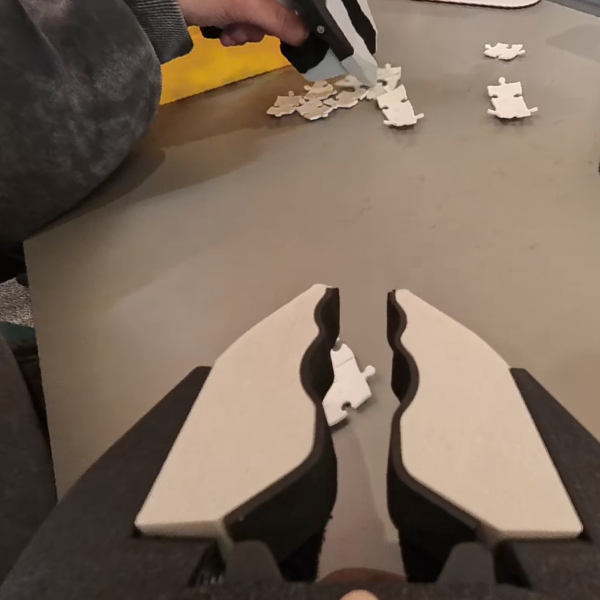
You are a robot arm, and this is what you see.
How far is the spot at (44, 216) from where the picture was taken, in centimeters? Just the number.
36.2
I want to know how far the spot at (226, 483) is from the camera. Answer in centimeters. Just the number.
6.9
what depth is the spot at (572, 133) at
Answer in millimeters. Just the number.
304
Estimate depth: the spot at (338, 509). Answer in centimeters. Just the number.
17.5
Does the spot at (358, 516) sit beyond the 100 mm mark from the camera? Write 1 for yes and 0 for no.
1
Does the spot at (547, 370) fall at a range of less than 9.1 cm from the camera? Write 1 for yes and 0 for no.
0
